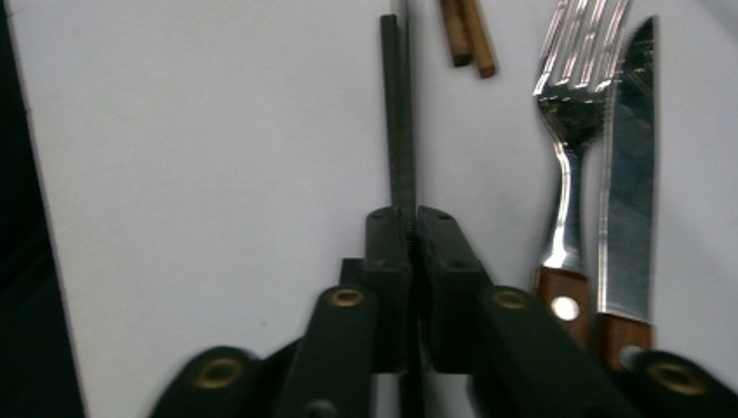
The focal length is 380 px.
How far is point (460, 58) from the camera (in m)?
0.13
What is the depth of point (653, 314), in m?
0.10
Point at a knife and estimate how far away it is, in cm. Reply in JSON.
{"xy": [625, 215], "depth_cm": 10.7}
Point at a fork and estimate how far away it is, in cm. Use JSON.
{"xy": [576, 65], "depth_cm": 12.8}
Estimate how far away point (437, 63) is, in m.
0.13
